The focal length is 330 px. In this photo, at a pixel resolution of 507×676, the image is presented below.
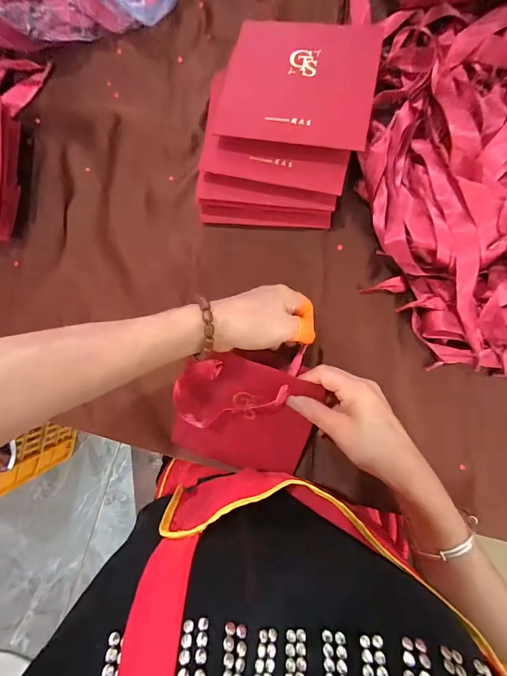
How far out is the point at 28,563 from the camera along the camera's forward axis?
104.9 cm

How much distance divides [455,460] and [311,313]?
217 mm

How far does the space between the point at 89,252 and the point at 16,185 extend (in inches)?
4.59

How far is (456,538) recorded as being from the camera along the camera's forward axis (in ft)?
0.871

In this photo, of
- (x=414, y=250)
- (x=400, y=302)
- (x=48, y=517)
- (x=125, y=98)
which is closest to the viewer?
(x=414, y=250)

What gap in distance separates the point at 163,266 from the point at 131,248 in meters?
0.044

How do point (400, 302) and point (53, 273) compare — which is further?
point (53, 273)

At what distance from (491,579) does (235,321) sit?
0.298 metres

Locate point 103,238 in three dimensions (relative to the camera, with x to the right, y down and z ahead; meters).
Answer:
(-0.173, -0.115, 0.384)

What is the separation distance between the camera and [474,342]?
30.6 cm

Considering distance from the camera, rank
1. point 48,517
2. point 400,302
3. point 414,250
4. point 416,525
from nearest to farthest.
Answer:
point 416,525, point 414,250, point 400,302, point 48,517

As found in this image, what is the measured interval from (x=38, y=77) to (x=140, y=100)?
0.123 metres

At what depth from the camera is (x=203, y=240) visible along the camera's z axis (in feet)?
1.201

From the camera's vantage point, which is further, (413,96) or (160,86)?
(160,86)

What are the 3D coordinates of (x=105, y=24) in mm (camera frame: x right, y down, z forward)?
(-169, -356, 379)

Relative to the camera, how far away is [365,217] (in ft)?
1.148

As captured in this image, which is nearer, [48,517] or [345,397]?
[345,397]

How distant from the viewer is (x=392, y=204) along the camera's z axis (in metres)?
0.315

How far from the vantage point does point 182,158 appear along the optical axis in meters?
0.376

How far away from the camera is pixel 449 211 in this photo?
0.288m

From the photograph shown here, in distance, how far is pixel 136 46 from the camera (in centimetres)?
38.4

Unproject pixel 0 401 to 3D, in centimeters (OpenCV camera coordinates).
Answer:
(-14.0, 3.5, 18.5)

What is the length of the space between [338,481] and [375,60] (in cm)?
41.2
